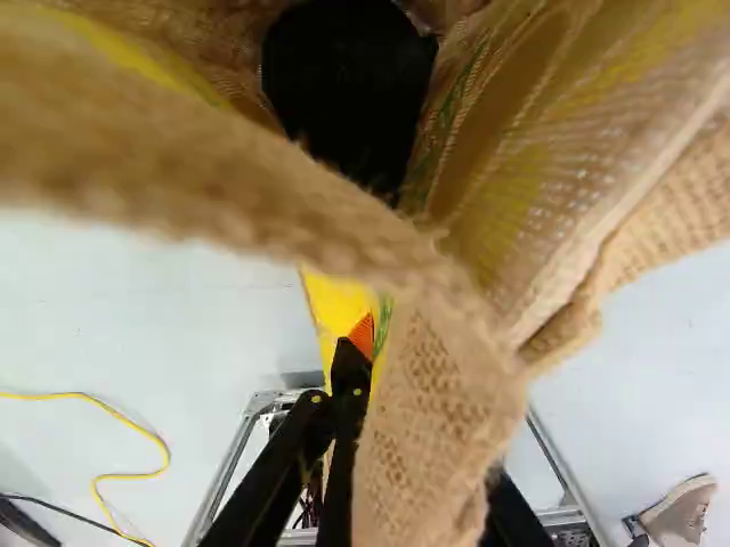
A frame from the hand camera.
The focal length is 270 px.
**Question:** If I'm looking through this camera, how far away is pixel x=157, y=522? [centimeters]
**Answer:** 96.7 centimetres

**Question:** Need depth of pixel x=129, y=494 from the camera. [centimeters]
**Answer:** 88.3 centimetres

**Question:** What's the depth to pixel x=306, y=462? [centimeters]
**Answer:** 12.0 centimetres

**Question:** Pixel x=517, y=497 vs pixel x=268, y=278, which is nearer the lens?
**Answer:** pixel x=517, y=497

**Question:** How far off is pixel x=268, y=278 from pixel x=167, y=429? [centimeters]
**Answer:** 57.9 centimetres

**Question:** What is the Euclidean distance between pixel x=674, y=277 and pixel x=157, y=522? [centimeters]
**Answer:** 170.5 centimetres

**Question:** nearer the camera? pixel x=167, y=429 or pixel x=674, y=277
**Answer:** pixel x=674, y=277

